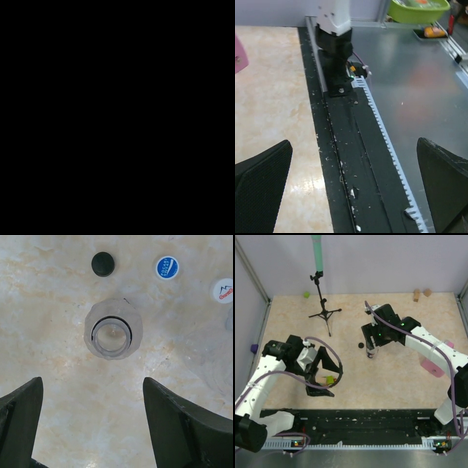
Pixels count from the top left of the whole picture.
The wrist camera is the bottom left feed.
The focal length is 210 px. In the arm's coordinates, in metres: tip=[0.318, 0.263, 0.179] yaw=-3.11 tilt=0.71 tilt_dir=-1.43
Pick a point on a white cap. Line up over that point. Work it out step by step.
White cap: at (224, 290)
Going straight down, the gripper lands at: (105, 347)
Offset right in the picture ≈ 0.150 m
Offset up in the picture ≈ 0.078 m
Picture right, in the arm's axes = (cos(yaw), sin(yaw)) = (cos(-3.11), sin(-3.11)) = (-1.000, -0.032)
Picture up, in the arm's axes = (-sin(yaw), cos(yaw)) = (0.032, -1.000)
Move = offset right * picture right + offset up * picture up = 0.150 * (-1.000, -0.032) + 0.078 * (0.032, -1.000) = (-0.148, -0.083) m
New position = tip + move = (0.318, 0.263) + (-0.148, -0.083) = (0.170, 0.180) m
Distance to move = sqrt((-0.148)^2 + (-0.083)^2) = 0.170 m
Lined up before the move (within 0.02 m)? 0.170 >= 0.02, so no
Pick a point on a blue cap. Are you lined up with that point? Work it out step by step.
Blue cap: at (166, 268)
Going straight down, the gripper lands at: (105, 347)
Offset right in the picture ≈ 0.076 m
Offset up in the picture ≈ 0.105 m
Picture right, in the arm's axes = (cos(yaw), sin(yaw)) = (cos(-3.11), sin(-3.11)) = (-1.000, -0.032)
Picture up, in the arm's axes = (-sin(yaw), cos(yaw)) = (0.032, -1.000)
Move = offset right * picture right + offset up * picture up = 0.076 * (-1.000, -0.032) + 0.105 * (0.032, -1.000) = (-0.073, -0.107) m
New position = tip + move = (0.318, 0.263) + (-0.073, -0.107) = (0.245, 0.156) m
Distance to move = sqrt((-0.073)^2 + (-0.107)^2) = 0.130 m
Lined up (within 0.02 m)? 0.130 >= 0.02, so no
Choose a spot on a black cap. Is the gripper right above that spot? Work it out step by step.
Black cap: at (102, 264)
Going straight down, the gripper lands at: (105, 347)
Offset right in the picture ≈ -0.005 m
Offset up in the picture ≈ 0.110 m
Picture right, in the arm's axes = (cos(yaw), sin(yaw)) = (cos(-3.11), sin(-3.11)) = (-1.000, -0.032)
Picture up, in the arm's axes = (-sin(yaw), cos(yaw)) = (0.032, -1.000)
Move = offset right * picture right + offset up * picture up = -0.005 * (-1.000, -0.032) + 0.110 * (0.032, -1.000) = (0.009, -0.110) m
New position = tip + move = (0.318, 0.263) + (0.009, -0.110) = (0.327, 0.153) m
Distance to move = sqrt(0.009^2 + (-0.110)^2) = 0.110 m
Lined up (within 0.02 m)? 0.110 >= 0.02, so no
